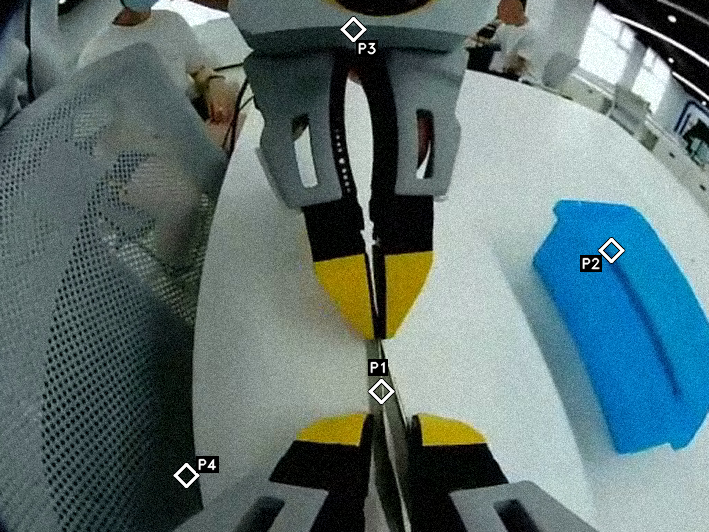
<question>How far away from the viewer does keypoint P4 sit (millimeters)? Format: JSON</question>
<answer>{"result_mm": 102}</answer>
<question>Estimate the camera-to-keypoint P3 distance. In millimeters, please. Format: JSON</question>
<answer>{"result_mm": 66}</answer>
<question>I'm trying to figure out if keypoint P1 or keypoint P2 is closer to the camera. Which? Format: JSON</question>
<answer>{"result": "keypoint P1"}</answer>
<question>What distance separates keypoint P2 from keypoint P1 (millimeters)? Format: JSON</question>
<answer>{"result_mm": 236}</answer>
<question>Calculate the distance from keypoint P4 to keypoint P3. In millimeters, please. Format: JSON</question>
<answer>{"result_mm": 199}</answer>
